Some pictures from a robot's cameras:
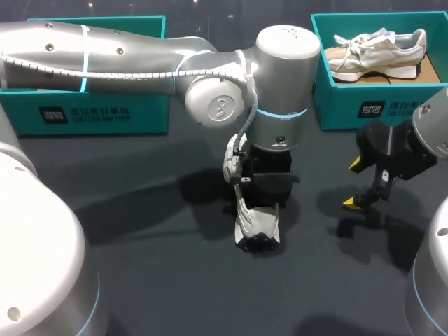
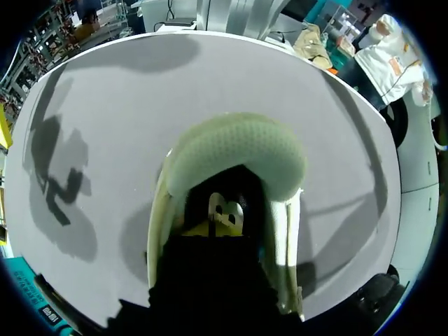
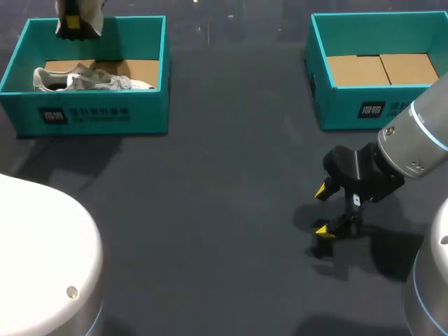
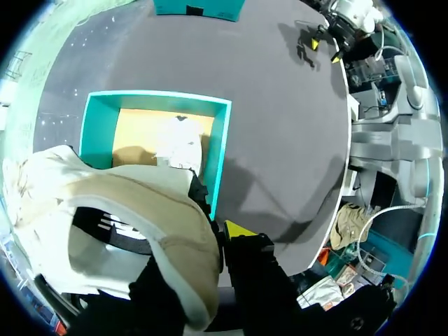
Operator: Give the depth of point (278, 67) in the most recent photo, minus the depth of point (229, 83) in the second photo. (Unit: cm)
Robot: 20.4 centimeters
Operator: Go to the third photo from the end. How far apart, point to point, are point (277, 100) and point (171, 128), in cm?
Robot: 15.1 centimeters
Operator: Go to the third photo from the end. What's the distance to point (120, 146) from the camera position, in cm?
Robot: 14.6 centimeters
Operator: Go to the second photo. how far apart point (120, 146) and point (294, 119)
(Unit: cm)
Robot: 23.3 centimeters
